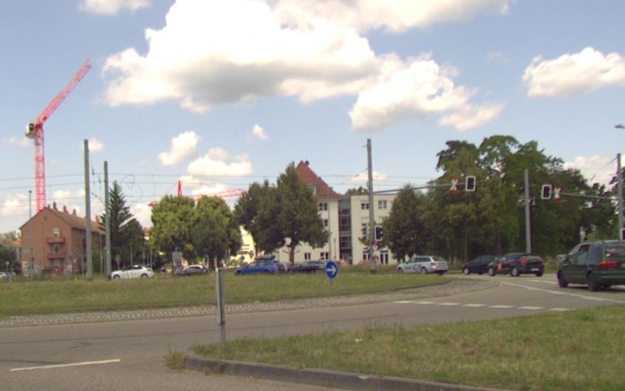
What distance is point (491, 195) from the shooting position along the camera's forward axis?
216ft

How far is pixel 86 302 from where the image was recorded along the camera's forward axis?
19226 mm

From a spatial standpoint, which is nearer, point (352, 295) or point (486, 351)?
point (486, 351)

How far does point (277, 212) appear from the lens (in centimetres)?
7458

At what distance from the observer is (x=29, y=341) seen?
1154 centimetres

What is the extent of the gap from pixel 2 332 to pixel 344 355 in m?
8.80

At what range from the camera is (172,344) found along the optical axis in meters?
10.8

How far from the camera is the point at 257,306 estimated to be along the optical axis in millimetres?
18092

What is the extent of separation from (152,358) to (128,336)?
3171mm

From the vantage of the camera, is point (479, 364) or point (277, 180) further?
point (277, 180)

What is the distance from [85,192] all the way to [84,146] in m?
2.72

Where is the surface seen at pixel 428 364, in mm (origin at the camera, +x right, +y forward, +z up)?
(1213, 7200, -1746)

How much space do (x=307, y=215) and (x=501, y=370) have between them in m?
67.4

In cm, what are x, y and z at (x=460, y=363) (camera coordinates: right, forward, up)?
(153, 716, -171)

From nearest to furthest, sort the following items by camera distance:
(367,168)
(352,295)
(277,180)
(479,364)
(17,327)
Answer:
(479,364), (17,327), (352,295), (367,168), (277,180)

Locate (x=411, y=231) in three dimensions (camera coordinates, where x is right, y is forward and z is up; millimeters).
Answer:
(11150, 79536, -4067)

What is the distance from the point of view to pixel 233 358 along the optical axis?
8.09 m

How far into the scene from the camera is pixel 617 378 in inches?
242

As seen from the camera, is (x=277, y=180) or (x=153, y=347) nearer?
(x=153, y=347)

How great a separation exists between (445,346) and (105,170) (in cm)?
4360

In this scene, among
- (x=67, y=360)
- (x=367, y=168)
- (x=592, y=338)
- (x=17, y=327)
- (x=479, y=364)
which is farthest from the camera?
(x=367, y=168)

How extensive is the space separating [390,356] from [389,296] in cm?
1337

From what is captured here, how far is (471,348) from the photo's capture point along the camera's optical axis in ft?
26.9
